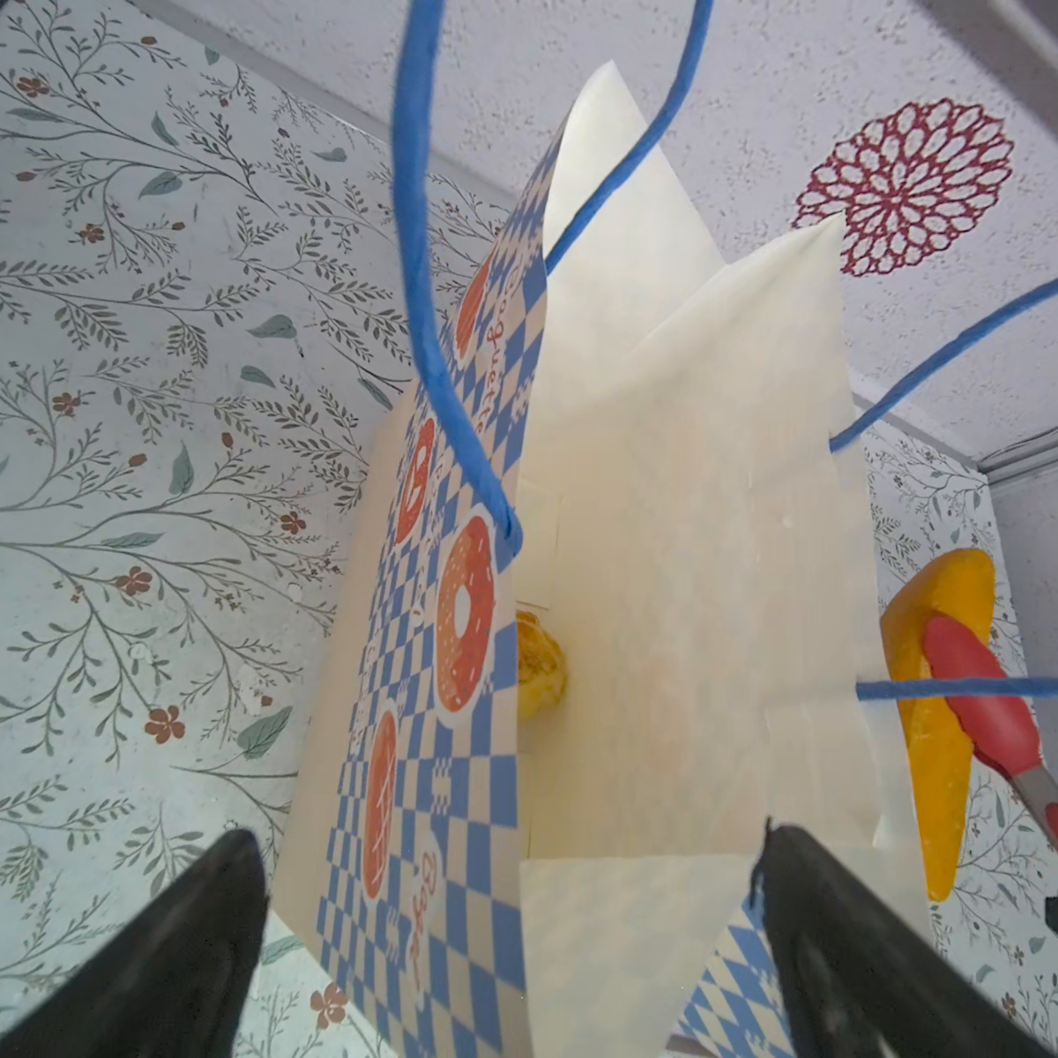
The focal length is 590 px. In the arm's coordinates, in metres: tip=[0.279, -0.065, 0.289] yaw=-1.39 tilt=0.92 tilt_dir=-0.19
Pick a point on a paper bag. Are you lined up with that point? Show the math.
Paper bag: pixel (514, 875)
Spot straight below the gripper: (419, 837)
Error right in the image ≈ 0.007 m
Error up in the image ≈ -0.003 m
Image right, in the arm's axes = (cos(yaw), sin(yaw)) = (cos(-1.39), sin(-1.39)) = (0.180, -0.984)
Image up, in the arm's axes = (-sin(yaw), cos(yaw)) = (0.984, 0.180)
Move = error right × image right + error up × image up = 0.007 × (0.180, -0.984) + (-0.003) × (0.984, 0.180) = (-0.002, -0.007) m
Goal = tip + move = (0.279, -0.065) + (-0.002, -0.007) = (0.277, -0.072) m
Length of the move = √((-0.002)² + (-0.007)²) = 0.007 m
Lined up (within 0.02 m)? 0.007 < 0.02, so yes
